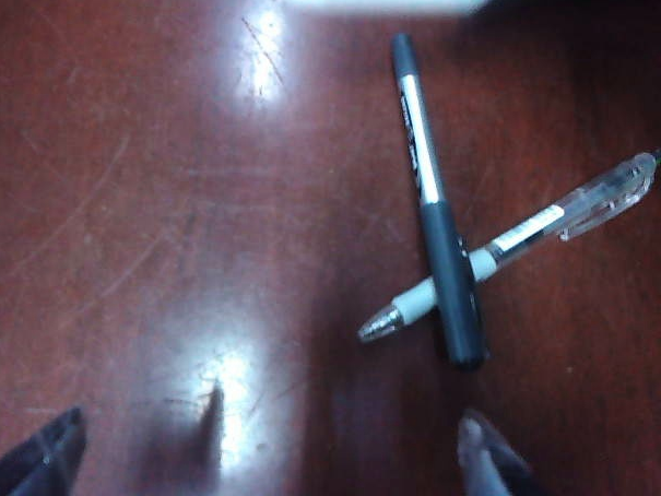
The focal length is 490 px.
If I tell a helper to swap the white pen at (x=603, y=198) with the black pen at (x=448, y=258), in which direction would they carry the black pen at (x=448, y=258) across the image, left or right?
right

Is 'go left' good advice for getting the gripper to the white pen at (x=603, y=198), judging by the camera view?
no

